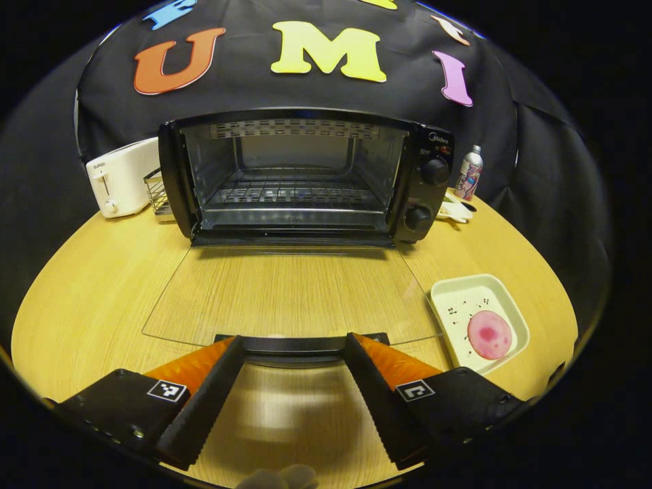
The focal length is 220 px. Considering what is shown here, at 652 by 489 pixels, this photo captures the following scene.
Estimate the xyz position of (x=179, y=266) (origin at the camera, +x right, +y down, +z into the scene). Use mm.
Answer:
(-187, 32, 231)

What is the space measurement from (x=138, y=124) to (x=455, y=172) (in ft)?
3.550

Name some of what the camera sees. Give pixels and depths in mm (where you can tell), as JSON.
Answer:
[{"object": "food", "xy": [490, 335]}, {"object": "electric oven", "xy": [299, 176], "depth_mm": 393}, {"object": "pale tray", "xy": [452, 302], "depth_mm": 224}, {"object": "wooden counter", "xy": [89, 299]}, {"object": "white toaster", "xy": [119, 176], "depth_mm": 243}, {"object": "bottle", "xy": [469, 173], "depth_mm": 475}]

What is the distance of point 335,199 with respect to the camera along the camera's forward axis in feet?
1.046

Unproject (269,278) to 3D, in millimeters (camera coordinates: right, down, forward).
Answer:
(-64, 44, 239)

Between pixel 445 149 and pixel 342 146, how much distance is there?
26.2 cm

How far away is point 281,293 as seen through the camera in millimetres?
222

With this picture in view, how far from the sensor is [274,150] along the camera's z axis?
406 millimetres

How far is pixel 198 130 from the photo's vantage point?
168 millimetres

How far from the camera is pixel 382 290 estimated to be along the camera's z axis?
239 mm

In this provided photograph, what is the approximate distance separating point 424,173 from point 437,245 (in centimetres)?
15.4

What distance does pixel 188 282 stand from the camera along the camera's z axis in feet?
0.701

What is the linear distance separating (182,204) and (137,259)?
126 millimetres

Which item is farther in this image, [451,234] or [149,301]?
[451,234]

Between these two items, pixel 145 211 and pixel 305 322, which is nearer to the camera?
pixel 305 322

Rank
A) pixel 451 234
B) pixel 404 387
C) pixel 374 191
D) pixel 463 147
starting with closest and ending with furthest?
pixel 404 387 → pixel 374 191 → pixel 451 234 → pixel 463 147

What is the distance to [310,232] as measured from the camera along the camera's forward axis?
27.6cm

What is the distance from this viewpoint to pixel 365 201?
30.5 centimetres
